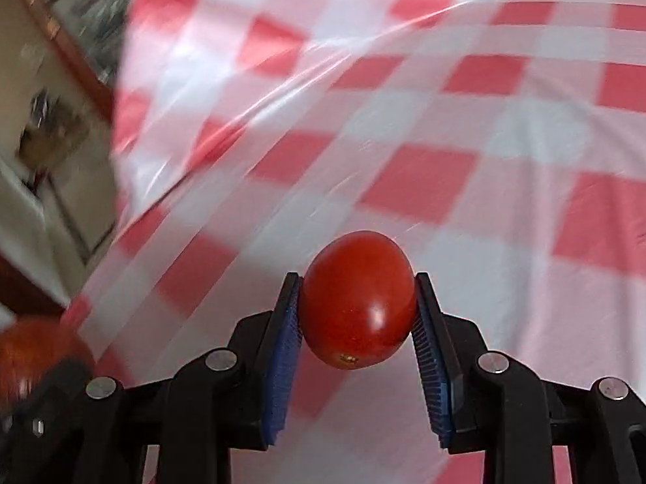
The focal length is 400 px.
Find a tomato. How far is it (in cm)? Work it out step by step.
Pixel: (355, 308)
Opposite edges: (298, 305), (415, 294)
Size in the image = √((415 - 298)² + (305 - 294)²) = 118 px
Physical size ≈ 3.1 cm
Distance = focal length × physical size / size in the image = 400 × 3.1 / 118 = 10.5 cm
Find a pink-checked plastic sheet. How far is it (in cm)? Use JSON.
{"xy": [581, 64], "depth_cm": 24.4}
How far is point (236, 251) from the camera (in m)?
0.248
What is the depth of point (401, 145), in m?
0.258
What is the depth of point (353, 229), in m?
0.222
